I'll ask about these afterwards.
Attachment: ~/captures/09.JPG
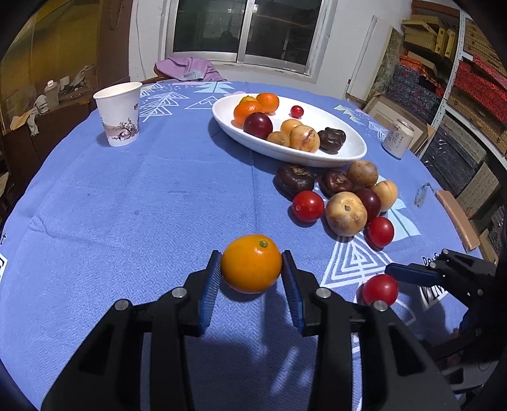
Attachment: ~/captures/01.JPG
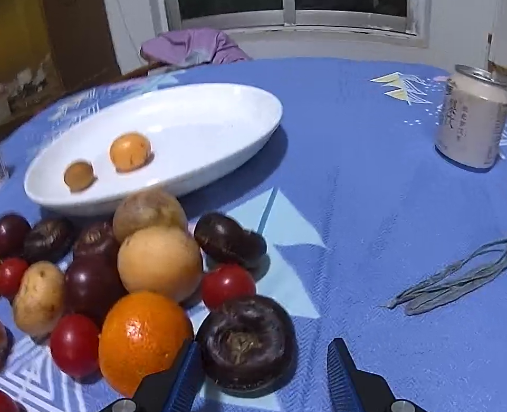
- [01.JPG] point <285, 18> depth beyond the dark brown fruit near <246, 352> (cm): 117.4
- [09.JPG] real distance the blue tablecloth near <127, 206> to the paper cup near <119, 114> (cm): 13.8
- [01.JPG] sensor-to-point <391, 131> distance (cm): 32.3
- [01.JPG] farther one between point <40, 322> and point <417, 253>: point <417, 253>
